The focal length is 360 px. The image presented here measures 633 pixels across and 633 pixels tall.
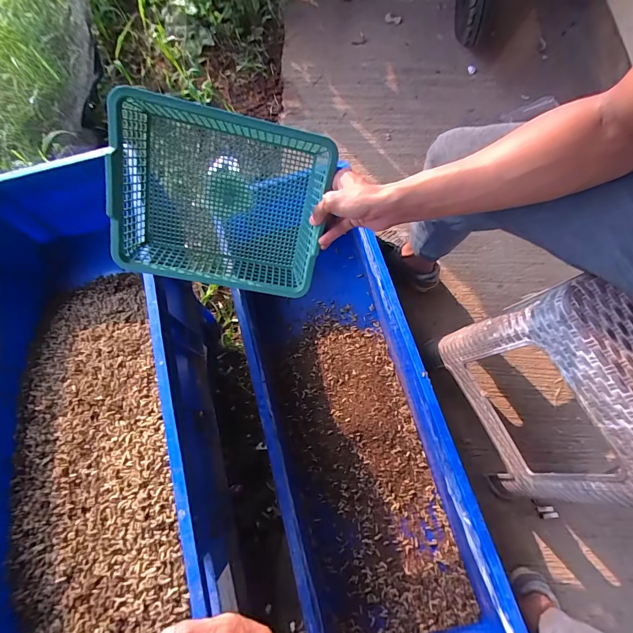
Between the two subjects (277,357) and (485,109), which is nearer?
(277,357)

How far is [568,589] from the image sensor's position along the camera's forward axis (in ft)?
2.383

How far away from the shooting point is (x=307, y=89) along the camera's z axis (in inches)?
45.06

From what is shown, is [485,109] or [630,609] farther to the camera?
[485,109]

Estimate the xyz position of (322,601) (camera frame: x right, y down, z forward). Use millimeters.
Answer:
(12, 582, 723)

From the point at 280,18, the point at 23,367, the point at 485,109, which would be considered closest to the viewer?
the point at 23,367

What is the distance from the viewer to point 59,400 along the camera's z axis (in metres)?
0.616

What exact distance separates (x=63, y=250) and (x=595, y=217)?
926 millimetres

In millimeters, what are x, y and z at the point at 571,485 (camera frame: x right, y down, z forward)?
(385, 256, 536)

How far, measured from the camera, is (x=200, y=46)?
1.210 metres

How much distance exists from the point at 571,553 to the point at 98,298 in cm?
111.7

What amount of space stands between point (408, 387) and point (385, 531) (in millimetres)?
307

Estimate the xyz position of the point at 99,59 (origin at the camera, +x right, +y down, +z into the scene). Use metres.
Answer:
(-0.698, -0.826, 1.139)

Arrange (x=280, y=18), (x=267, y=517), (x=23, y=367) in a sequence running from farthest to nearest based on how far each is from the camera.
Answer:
(x=280, y=18) → (x=267, y=517) → (x=23, y=367)

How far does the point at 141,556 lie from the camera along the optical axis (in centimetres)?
52.6

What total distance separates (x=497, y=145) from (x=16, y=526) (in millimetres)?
851

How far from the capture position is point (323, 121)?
1102mm

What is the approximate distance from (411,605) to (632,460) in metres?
0.536

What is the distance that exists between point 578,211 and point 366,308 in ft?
1.785

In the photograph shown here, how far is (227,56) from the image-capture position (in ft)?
4.016

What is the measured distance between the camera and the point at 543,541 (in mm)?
753

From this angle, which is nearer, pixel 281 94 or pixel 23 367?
pixel 23 367

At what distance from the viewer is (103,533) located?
0.537 meters
